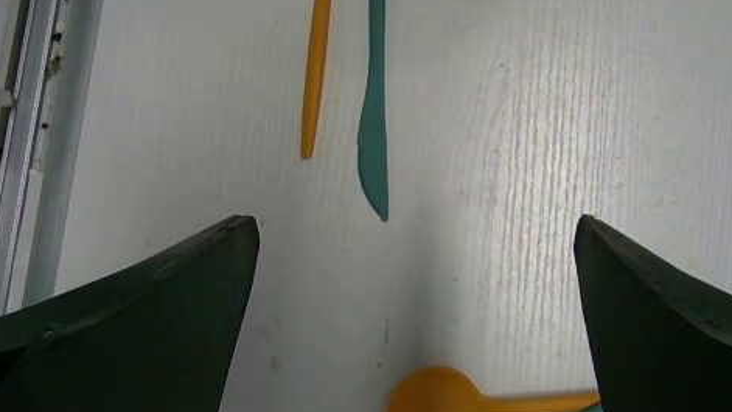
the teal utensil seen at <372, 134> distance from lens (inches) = 11.5
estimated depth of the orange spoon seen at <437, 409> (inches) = 10.7
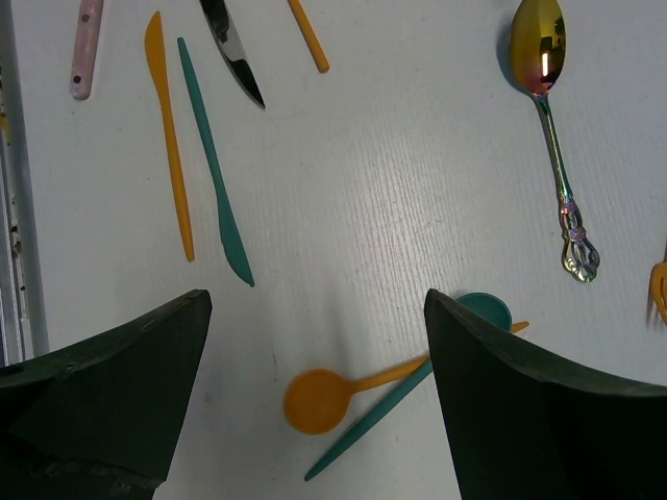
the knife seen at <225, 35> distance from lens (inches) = 11.9
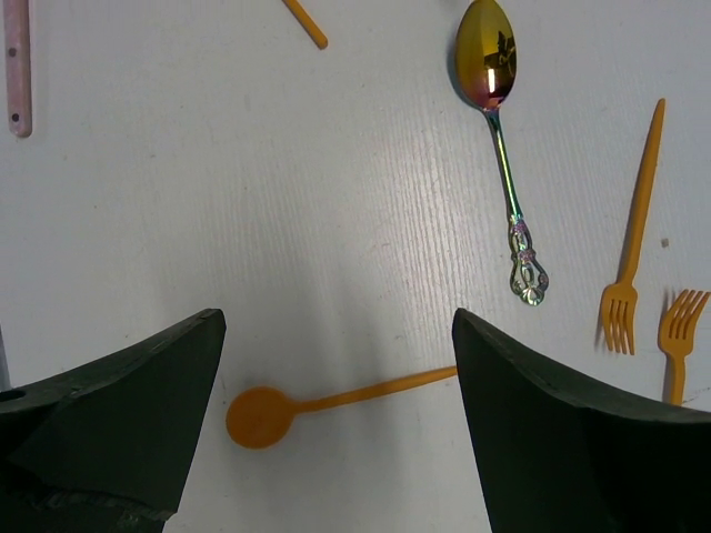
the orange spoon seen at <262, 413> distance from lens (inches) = 11.8
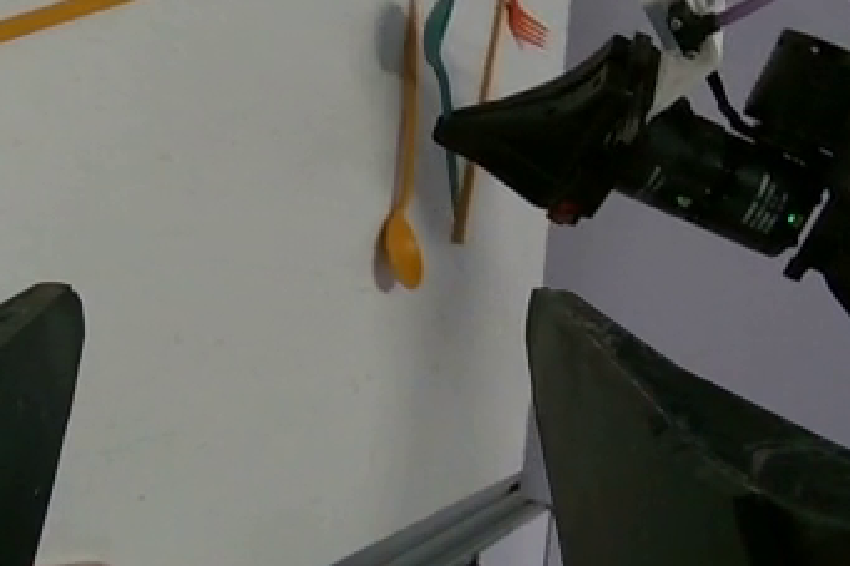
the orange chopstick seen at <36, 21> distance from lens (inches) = 13.0
